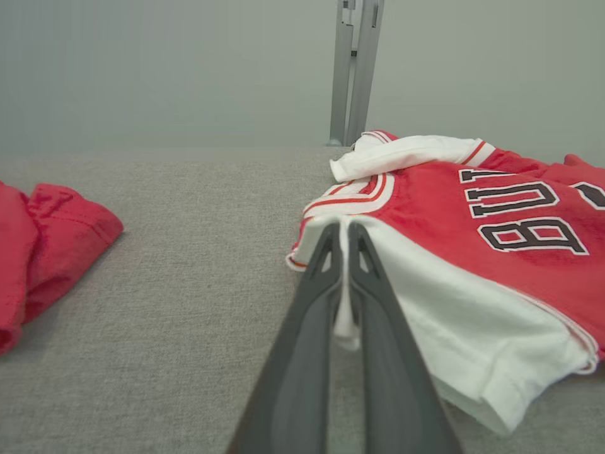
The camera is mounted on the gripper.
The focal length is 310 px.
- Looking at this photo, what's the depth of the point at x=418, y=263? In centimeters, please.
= 10.9
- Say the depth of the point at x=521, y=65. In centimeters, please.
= 58.5
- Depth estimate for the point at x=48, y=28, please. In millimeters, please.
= 524
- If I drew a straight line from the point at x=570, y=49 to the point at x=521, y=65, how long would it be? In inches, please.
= 4.3
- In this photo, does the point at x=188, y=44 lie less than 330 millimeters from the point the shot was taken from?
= no
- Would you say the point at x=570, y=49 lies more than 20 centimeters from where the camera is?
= yes
